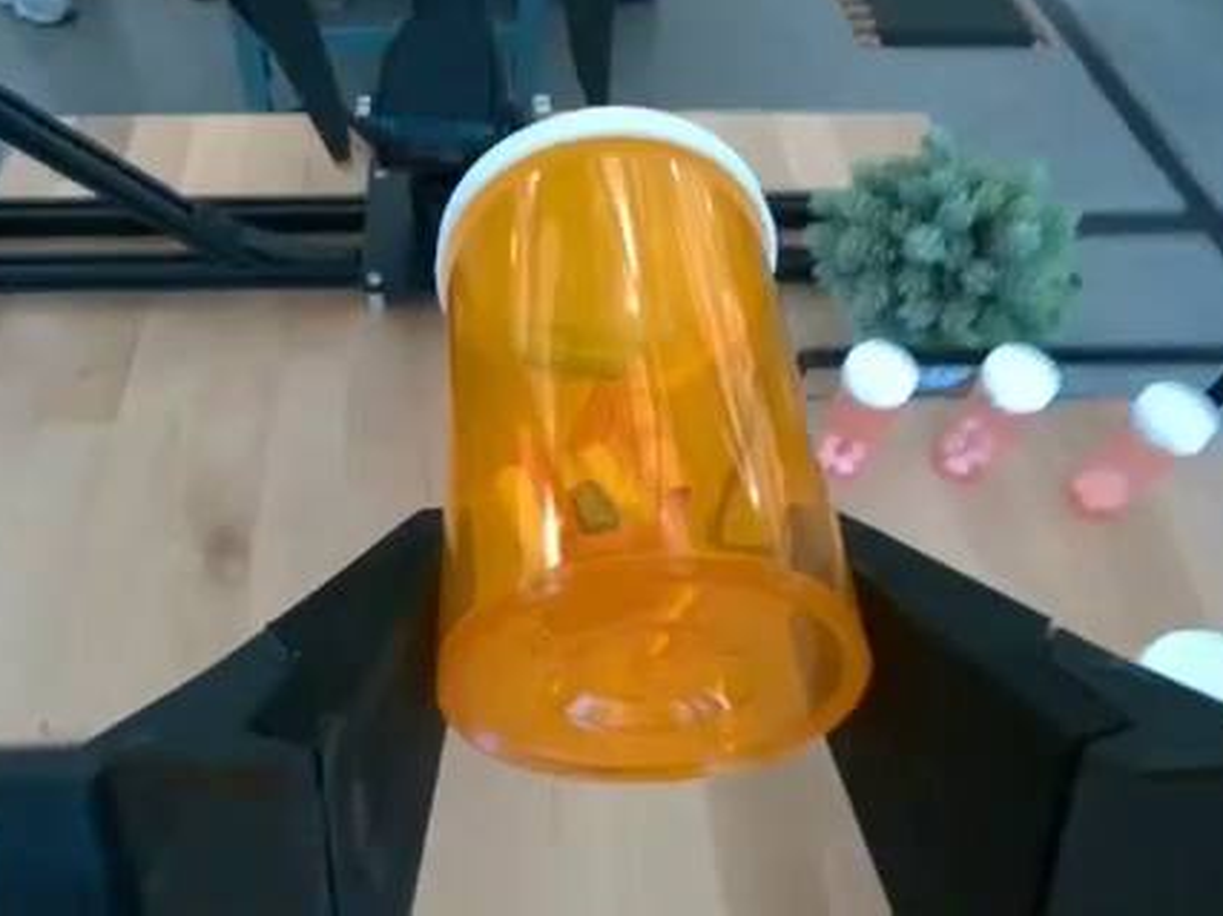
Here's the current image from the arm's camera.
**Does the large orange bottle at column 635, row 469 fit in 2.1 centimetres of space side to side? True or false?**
false

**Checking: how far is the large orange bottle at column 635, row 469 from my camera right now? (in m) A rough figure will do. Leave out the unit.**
0.09

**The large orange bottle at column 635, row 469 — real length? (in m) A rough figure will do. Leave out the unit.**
0.08

